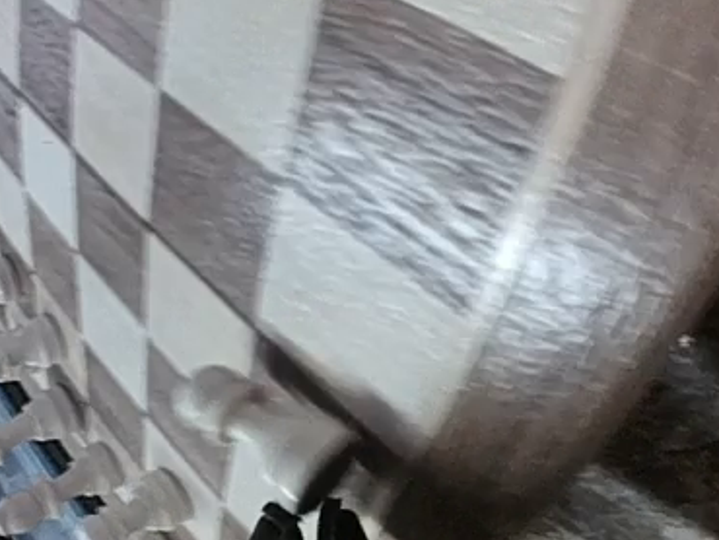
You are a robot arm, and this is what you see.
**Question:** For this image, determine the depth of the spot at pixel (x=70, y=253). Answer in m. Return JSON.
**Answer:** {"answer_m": 0.150}

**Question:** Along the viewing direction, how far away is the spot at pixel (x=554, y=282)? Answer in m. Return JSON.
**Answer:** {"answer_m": 0.065}

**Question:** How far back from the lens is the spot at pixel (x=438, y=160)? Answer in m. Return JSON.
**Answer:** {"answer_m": 0.070}

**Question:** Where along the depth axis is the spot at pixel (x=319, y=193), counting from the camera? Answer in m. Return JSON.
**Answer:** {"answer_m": 0.084}

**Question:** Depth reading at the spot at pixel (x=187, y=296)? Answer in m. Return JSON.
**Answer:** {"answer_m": 0.116}

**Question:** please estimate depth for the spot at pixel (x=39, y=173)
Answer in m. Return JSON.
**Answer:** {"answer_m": 0.149}

